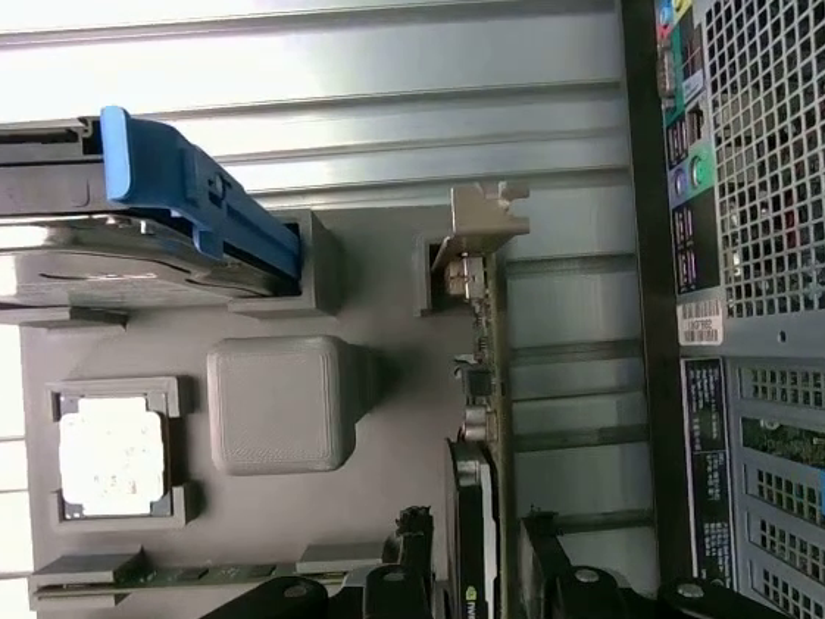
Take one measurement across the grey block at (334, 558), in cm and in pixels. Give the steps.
Actual size ≈ 3.4 cm
Edges: (300, 560), (381, 556)
Size in pixels = √((381 − 300)² + (560 − 556)²) = 81 px
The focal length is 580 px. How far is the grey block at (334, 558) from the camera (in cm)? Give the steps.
Depth = focal length × actual size / size in pixels = 580 × 3.4 / 81 = 24.3 cm
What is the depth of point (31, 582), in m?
0.23
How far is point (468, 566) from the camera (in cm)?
18.6
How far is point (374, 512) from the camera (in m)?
0.26
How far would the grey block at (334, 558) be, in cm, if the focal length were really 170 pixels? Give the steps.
Depth = focal length × actual size / size in pixels = 170 × 3.4 / 81 = 7.1 cm
